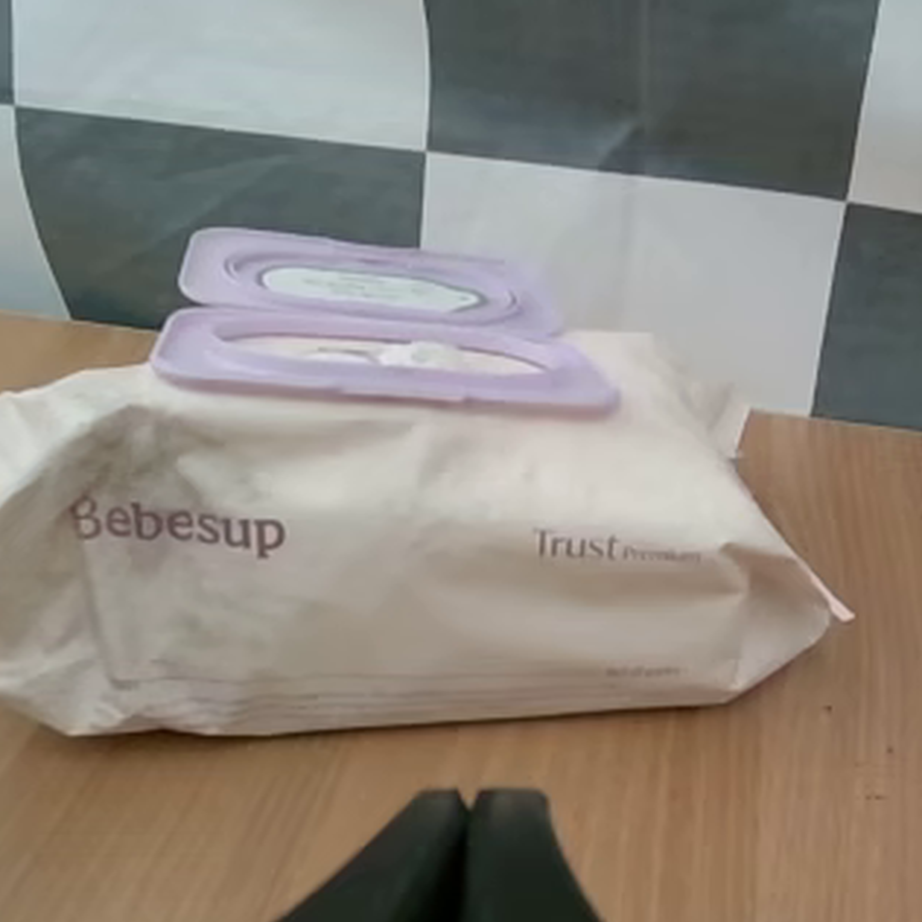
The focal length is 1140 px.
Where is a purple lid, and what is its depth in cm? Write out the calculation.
Pixel: (243, 269)
Endpoints: (185, 263), (542, 298)
Apparent size = √((542 - 185)² + (298 - 263)²) = 359 px
Real size ≈ 10.5 cm
Depth = focal length × real size / apparent size = 1140 × 10.5 / 359 = 33.3 cm
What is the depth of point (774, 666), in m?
0.30
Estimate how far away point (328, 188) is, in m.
0.43
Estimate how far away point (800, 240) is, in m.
0.41
